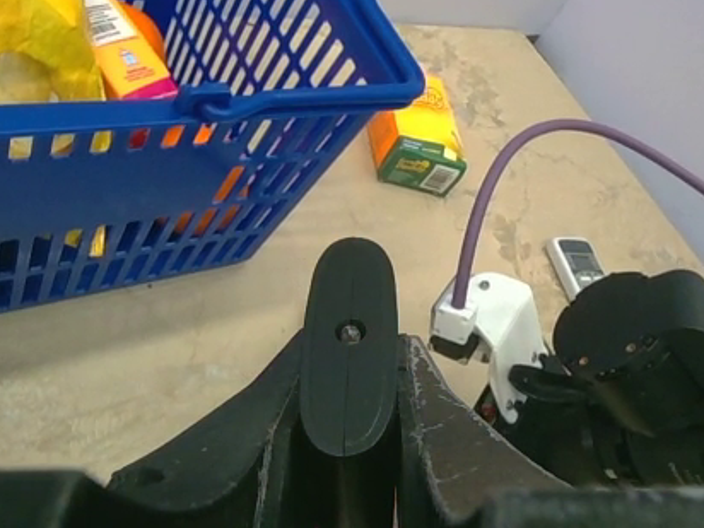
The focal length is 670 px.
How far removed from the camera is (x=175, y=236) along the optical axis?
1.377ft

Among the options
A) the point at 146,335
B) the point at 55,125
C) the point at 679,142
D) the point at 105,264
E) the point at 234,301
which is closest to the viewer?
the point at 55,125

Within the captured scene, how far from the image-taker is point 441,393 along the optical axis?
0.104 m

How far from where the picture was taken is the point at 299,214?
55.3 cm

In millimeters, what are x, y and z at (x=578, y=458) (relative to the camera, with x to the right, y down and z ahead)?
(120, 103, 348)

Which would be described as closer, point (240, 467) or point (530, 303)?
point (240, 467)

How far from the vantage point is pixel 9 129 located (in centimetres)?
25.0

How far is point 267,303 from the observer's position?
1.617 ft

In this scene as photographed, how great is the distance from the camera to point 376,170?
2.043 ft

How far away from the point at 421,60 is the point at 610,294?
21.08 inches

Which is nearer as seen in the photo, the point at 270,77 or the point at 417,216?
the point at 270,77

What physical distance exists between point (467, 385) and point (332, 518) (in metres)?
0.433

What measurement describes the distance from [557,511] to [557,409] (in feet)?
1.147

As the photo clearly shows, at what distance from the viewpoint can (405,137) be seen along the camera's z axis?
0.591m

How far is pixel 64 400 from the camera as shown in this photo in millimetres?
399

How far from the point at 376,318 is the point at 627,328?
0.207 meters

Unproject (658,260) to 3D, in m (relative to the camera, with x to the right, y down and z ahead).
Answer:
(0.353, -0.004, 0.744)
